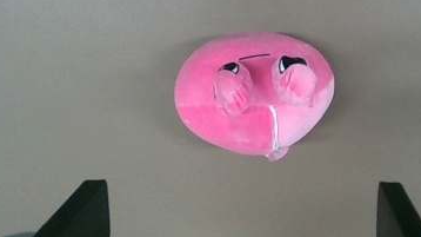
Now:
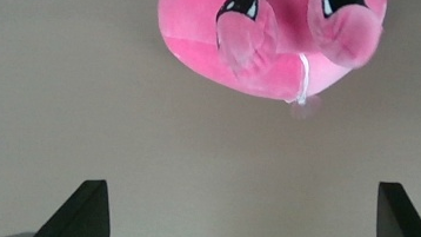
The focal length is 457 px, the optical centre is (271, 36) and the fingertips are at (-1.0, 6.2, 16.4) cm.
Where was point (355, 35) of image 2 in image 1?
[299, 81]
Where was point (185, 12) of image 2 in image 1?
[193, 86]
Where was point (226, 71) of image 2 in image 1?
[221, 124]
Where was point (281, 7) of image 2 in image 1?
[255, 74]
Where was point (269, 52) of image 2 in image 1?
[246, 95]
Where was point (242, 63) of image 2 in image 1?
[228, 99]
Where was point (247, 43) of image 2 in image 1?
[231, 85]
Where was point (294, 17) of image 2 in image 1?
[264, 80]
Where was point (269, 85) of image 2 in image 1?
[252, 136]
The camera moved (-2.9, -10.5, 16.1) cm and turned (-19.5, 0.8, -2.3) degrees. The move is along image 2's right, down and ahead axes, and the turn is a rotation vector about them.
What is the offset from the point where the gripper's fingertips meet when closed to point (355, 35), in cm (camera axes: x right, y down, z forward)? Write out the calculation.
In image 1: (299, 81)
Lens distortion: small
Corrected for the turn = (299, 81) rotated by (19.5, -0.8, 2.3) degrees = (294, -76)
Shift in y = -76 - 35 = -111 px
Pixels from centre = -76 - 36 = -112 px
Depth = (focal length · move down - pixels from centre · move ahead) / shift = (457 · (-10.5) - (-112) · 16.1) / (-111) = (-4798.5 - (-1803.2)) / (-111) = -2995.3 / (-111) = 27.0 cm
Right of the camera = (x - centre x) · depth / focal length = (355 - 271) · 27.0 / 457 = 5.0 cm
Down from the camera = (y - centre y) · depth / focal length = (35 - 36) · 27.0 / 457 = -0.1 cm
From the fingertips = (right, down, depth) - fingertips = (5.0, -0.1, 27.0) - (-1.0, 6.2, 16.4) = (6.0, -6.3, 10.6) cm
Would closing now pinch that exact spot? no
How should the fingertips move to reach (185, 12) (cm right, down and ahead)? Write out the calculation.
In image 1: (193, 86)
Lens distortion: small
Corrected for the turn = (193, 86) rotated by (19.5, -0.8, 2.3) degrees = (186, -75)
Shift in y = -75 - 12 = -87 px
Pixels from centre = -75 - 36 = -111 px
Depth = (focal length · move down - pixels from centre · move ahead) / shift = (457 · (-10.5) - (-111) · 16.1) / (-87) = (-4798.5 - (-1787.1)) / (-87) = -3011.4 / (-87) = 34.6 cm
Right of the camera = (x - centre x) · depth / focal length = (185 - 271) · 34.6 / 457 = -6.5 cm
Down from the camera = (y - centre y) · depth / focal length = (12 - 36) · 34.6 / 457 = -1.8 cm
From the fingertips = (right, down, depth) - fingertips = (-6.5, -1.8, 34.6) - (-1.0, 6.2, 16.4) = (-5.5, -8.0, 18.2) cm
Would closing now pinch that exact spot? no
